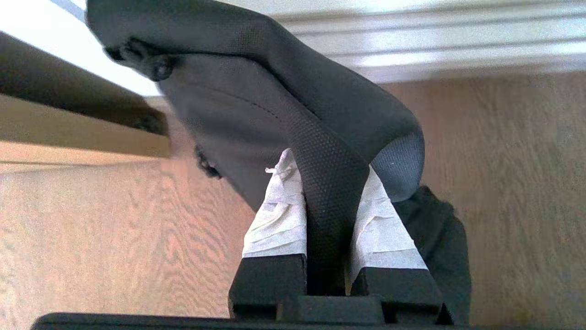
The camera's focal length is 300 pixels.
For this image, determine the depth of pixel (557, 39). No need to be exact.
49 cm from the camera.
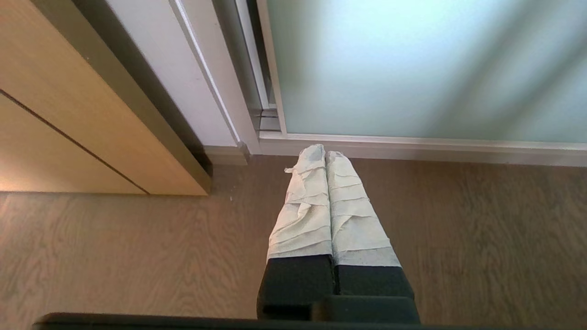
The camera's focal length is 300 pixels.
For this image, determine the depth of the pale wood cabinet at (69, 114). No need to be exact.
42 cm from the camera.
